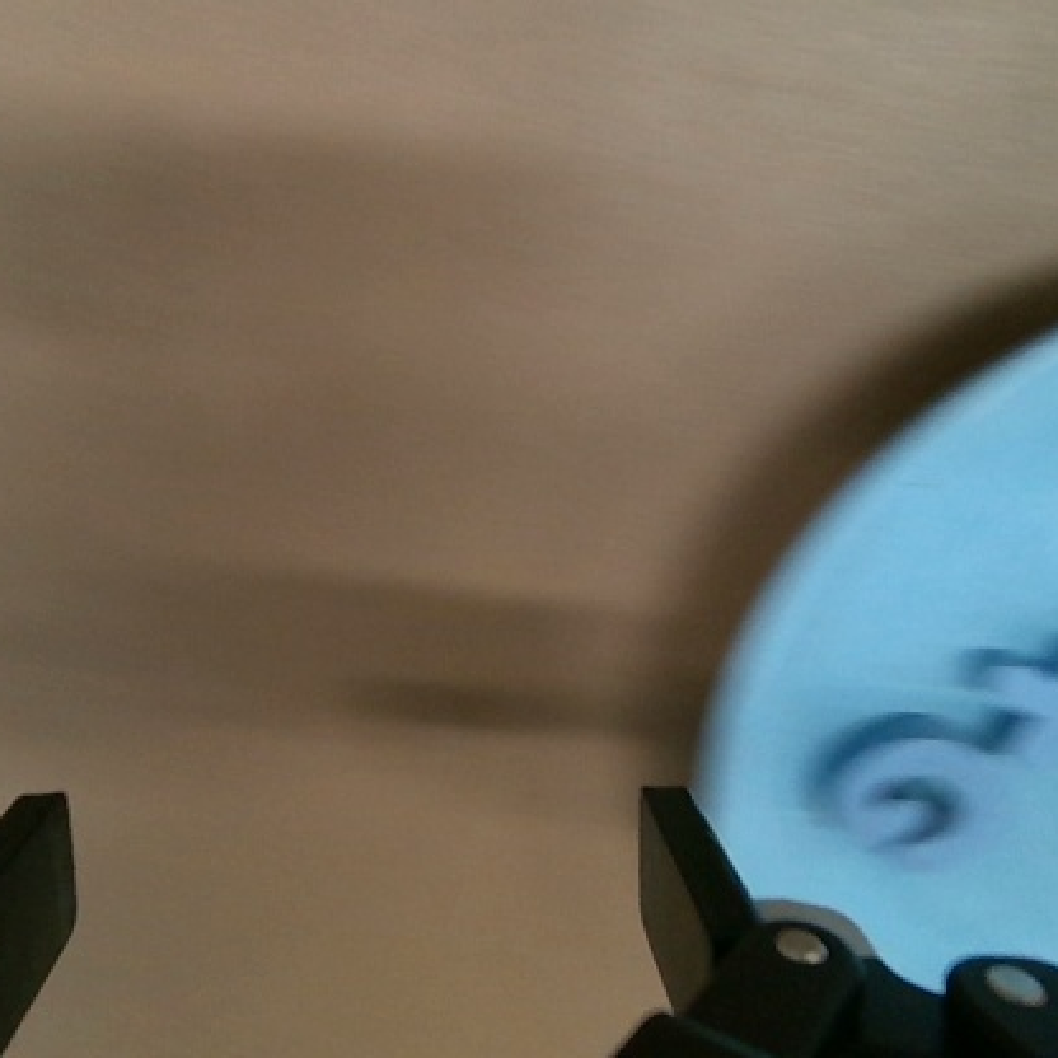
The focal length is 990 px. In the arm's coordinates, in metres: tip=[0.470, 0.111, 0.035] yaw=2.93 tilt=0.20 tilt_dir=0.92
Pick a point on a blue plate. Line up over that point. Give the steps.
Blue plate: at (965, 751)
Where the gripper would land: (382, 683)
Gap right in the image ≈ 0.115 m
Gap up in the image ≈ -0.009 m
Image right, in the arm's axes = (cos(yaw), sin(yaw)) = (cos(2.93), sin(2.93)) = (-0.978, 0.210)
Image up, in the arm's axes = (-sin(yaw), cos(yaw)) = (-0.210, -0.978)
Move = gap right × image right + gap up × image up = 0.115 × (-0.978, 0.210) + (-0.009) × (-0.210, -0.978) = (-0.111, 0.033) m
New position = tip + move = (0.470, 0.111) + (-0.111, 0.033) = (0.359, 0.144) m
Distance to move = √((-0.111)² + 0.033²) = 0.116 m
Lined up before moving (within 0.02 m)? 0.116 ≥ 0.02, so no
